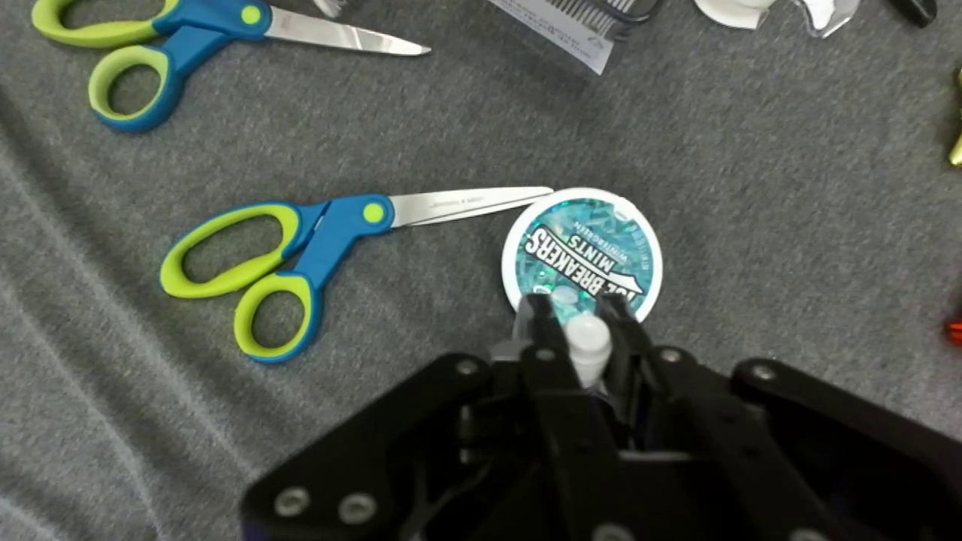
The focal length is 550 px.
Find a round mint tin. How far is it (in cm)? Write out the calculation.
Position in the image: (583, 240)
Edge pixels: (500, 258), (661, 253)
Size in pixels = √((661 − 500)² + (258 − 253)²) = 161 px
True size ≈ 7.8 cm
Depth = focal length × true size ÷ size in pixels = 550 × 7.8 ÷ 161 = 26.6 cm
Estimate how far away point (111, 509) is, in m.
0.291
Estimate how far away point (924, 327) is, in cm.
28.4
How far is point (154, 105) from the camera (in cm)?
28.6
